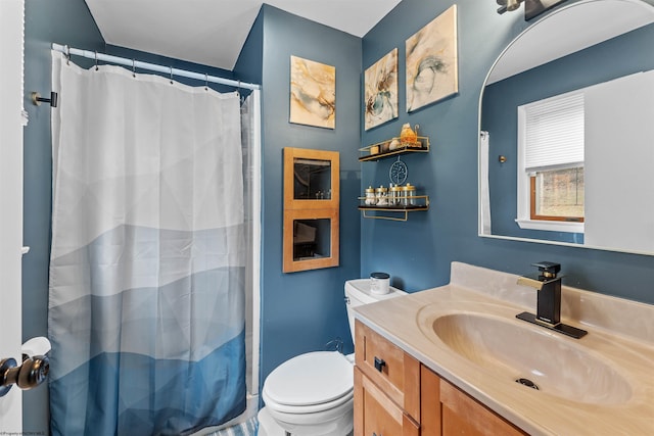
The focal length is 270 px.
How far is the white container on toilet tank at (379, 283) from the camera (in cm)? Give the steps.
Endpoints: (379, 271), (379, 295)
Real size ≈ 12.7 cm
Size in the image = 295 − 271 = 24 px
Distance = focal length × real size / size in the image = 270 × 12.7 / 24 = 142.9 cm
